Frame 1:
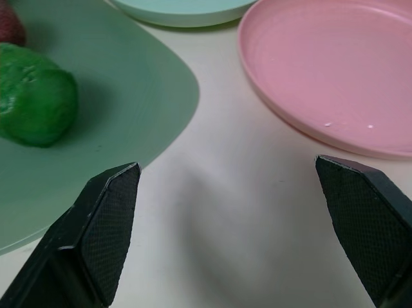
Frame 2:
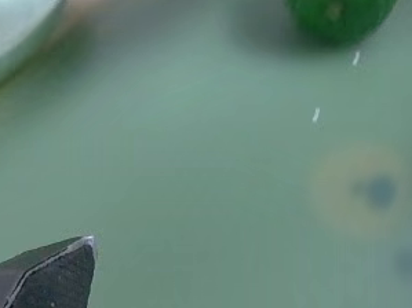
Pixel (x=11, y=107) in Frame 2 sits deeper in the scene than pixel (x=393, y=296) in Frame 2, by 6.9 cm.
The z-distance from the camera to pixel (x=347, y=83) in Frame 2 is 23.4 cm.
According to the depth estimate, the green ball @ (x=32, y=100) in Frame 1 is 12.8 cm from the camera.
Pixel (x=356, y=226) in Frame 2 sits 18.2 cm from the camera.
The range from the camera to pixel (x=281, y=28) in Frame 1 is 23.5 cm.
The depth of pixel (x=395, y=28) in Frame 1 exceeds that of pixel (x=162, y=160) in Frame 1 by 7.4 cm.
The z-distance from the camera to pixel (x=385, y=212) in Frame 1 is 6.3 cm.
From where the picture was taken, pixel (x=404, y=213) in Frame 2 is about 18.5 cm away.
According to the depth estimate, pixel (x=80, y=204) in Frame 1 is 6.6 cm from the camera.
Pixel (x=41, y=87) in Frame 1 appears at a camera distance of 13.1 cm.
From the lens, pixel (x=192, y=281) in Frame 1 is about 12.9 cm away.
